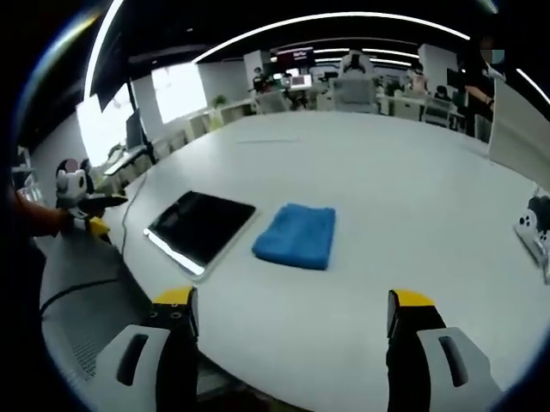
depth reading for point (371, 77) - 146.4 centimeters
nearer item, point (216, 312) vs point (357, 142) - point (216, 312)
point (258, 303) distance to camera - 18.3 centimeters
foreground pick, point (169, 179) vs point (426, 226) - point (426, 226)
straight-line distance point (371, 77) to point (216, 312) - 233.1 centimeters
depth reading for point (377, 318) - 14.5 centimeters
